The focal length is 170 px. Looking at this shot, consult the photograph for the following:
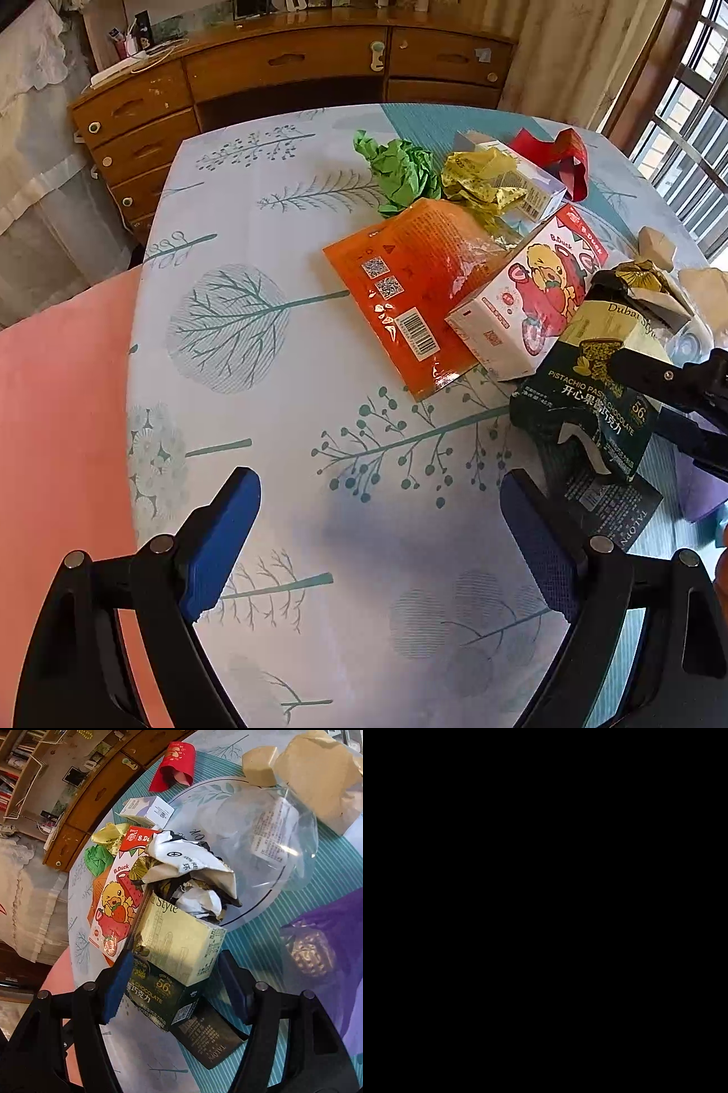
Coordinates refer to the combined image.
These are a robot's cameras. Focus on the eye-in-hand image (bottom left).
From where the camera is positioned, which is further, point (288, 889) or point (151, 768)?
point (151, 768)

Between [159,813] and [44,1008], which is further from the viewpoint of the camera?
[159,813]

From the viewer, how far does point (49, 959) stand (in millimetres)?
1642

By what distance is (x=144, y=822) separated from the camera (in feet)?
0.69

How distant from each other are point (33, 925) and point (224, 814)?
1.68 m

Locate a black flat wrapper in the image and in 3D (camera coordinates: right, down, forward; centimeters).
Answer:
(214, 1040), at (2.8, 10.5, 10.9)

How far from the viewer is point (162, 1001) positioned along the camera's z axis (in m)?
0.11

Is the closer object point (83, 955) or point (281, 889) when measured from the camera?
point (281, 889)

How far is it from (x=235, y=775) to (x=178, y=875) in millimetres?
180

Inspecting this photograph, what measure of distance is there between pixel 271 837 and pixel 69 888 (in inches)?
20.09

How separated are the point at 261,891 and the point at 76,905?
386 millimetres

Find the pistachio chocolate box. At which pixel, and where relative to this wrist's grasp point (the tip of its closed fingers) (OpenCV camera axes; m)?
[178, 953], offset (0.001, -0.006, -0.024)

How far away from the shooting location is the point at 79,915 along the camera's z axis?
0.33 m

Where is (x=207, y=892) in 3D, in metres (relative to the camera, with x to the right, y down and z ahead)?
(0.016, -0.012, 0.104)

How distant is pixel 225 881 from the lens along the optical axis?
0.10 meters

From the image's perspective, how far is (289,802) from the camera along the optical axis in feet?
0.28

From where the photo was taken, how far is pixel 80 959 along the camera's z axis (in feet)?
0.96

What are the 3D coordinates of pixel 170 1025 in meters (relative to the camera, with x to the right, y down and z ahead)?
(-0.008, 0.086, 0.108)

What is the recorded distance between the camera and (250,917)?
12.8 cm
